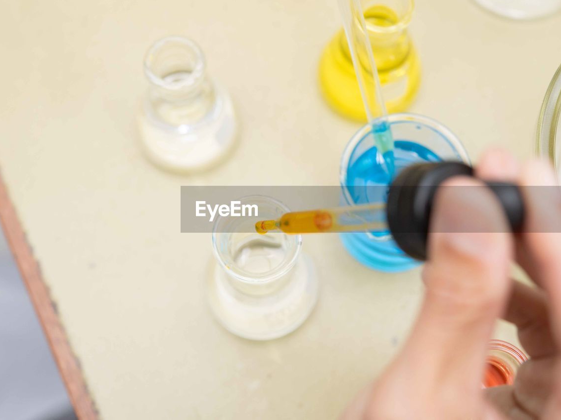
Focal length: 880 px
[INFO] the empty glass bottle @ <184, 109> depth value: 377 millimetres.
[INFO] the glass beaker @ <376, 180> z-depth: 365 millimetres.
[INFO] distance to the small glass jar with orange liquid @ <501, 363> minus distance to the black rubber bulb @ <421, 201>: 115 millimetres.
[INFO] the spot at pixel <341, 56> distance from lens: 383 millimetres.
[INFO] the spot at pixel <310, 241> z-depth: 381 millimetres.
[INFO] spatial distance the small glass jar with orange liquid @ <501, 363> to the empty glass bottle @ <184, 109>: 171 millimetres.
